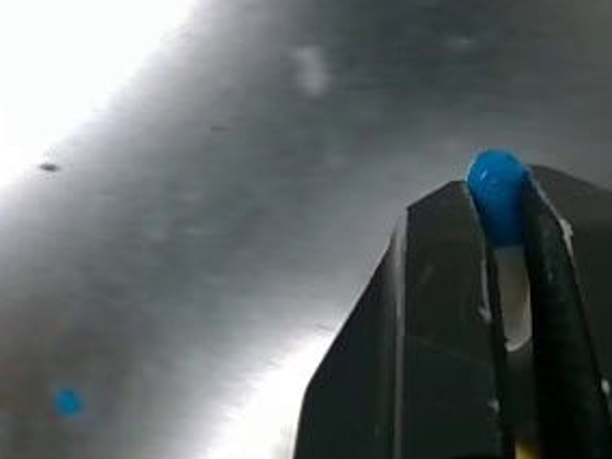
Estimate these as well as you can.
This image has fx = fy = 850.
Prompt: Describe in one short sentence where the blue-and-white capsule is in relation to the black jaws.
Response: The blue-and-white capsule is between the black jaws.

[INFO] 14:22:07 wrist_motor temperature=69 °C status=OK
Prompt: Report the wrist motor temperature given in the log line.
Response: 69 °C

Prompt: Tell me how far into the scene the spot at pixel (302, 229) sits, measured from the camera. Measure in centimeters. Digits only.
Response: 12.8

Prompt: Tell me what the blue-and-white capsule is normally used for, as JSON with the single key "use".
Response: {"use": "holding a dose of medicine or supplement to be swallowed"}

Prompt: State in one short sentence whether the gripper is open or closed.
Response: The gripper is closed around an object.

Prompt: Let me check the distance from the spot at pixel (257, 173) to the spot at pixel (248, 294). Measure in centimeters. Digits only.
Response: 1.8

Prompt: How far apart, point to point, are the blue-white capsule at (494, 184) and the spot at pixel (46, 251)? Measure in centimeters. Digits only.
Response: 7.3

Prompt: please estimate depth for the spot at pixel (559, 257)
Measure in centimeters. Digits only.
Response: 7.5

